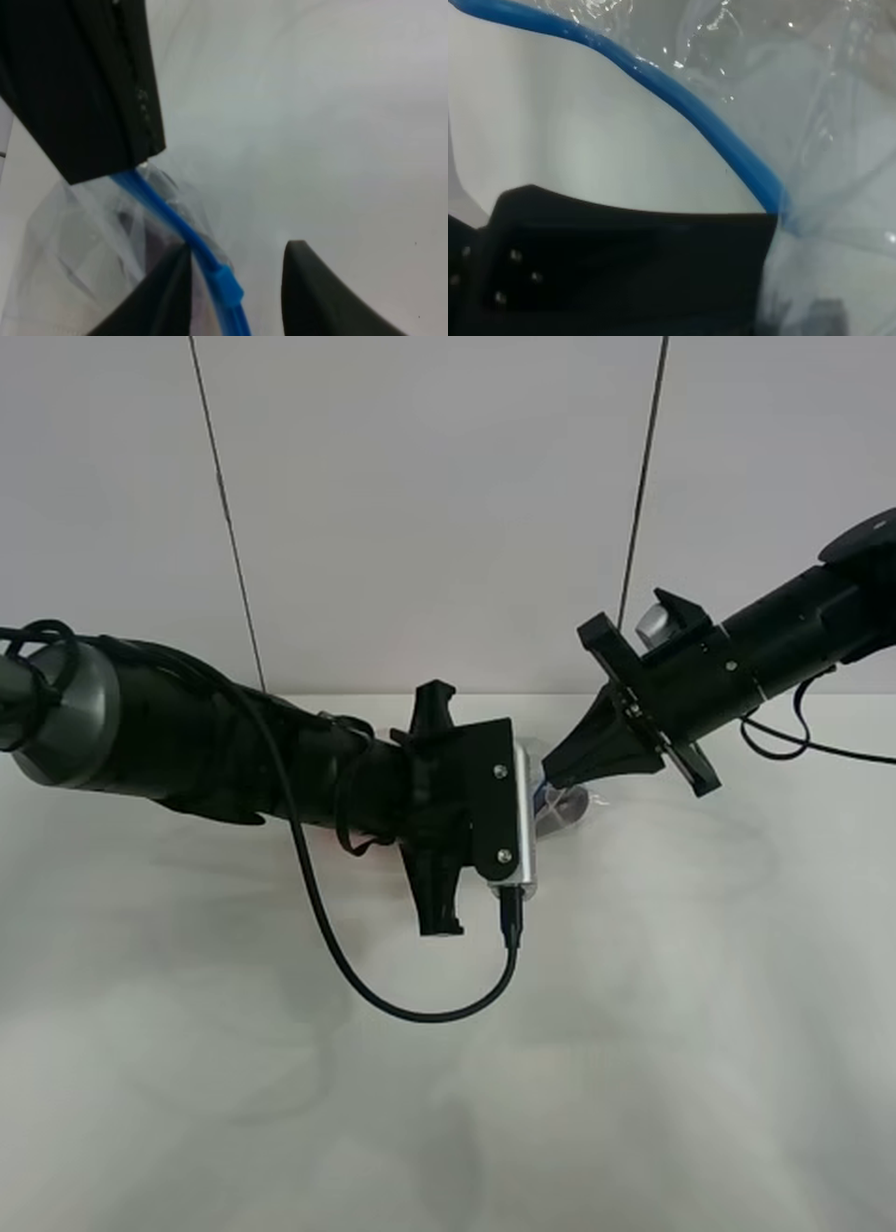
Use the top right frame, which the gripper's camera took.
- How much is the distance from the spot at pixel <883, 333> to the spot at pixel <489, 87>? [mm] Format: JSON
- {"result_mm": 447}
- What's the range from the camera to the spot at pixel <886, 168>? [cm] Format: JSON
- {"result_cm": 25.8}
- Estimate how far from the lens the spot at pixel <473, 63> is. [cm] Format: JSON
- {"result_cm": 64.8}
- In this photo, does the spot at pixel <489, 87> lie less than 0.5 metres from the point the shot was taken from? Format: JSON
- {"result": false}
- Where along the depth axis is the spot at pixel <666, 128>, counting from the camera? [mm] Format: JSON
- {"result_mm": 400}
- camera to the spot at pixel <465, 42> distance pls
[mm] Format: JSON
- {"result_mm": 654}
